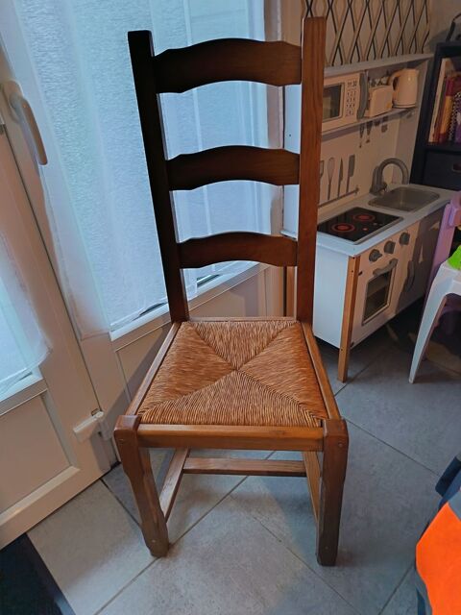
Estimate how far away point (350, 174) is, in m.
1.527
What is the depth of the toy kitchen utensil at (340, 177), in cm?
150.1
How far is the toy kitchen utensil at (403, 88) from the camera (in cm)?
147.7
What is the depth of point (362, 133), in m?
1.467
